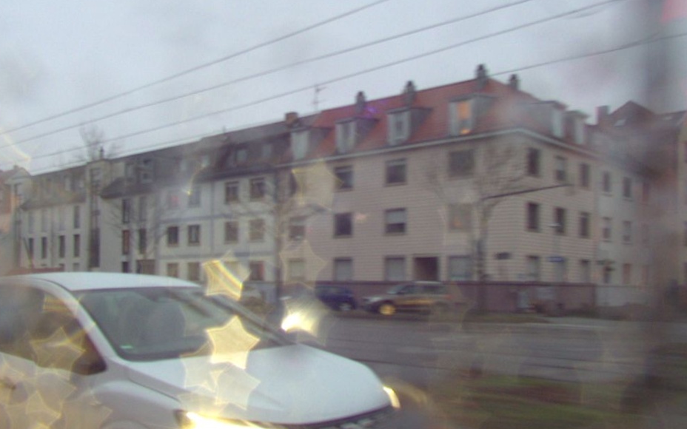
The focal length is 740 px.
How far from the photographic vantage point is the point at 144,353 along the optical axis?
14.8 ft

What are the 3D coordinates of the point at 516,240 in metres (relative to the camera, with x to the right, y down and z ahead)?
(9.41, 1.45, 41.73)

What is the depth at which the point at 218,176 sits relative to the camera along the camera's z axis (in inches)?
2290

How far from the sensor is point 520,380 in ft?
30.5

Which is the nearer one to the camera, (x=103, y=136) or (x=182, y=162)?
(x=103, y=136)

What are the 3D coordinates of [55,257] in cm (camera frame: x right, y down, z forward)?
(-2986, 421, 7403)

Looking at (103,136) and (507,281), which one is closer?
(103,136)

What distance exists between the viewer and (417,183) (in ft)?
151

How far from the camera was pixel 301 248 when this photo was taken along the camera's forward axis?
5192cm

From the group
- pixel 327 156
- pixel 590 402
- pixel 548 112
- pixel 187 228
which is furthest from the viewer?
pixel 187 228

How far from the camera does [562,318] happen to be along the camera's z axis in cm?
4169

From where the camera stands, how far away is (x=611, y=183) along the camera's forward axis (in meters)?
52.7

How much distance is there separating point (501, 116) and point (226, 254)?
77.4 ft

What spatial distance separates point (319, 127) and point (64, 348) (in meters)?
52.3

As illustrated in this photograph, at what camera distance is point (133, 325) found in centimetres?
493

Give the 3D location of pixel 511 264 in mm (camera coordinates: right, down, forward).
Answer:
(9210, 2737, 41717)

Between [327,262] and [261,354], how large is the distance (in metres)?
45.2

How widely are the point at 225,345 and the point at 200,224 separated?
55.1 metres

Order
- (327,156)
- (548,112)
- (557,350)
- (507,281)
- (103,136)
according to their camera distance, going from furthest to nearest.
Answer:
(327,156) > (548,112) > (507,281) > (103,136) > (557,350)

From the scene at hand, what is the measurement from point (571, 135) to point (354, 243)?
1521cm

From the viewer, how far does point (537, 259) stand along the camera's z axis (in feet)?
143

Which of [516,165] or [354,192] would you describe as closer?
[516,165]

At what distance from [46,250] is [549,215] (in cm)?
5349
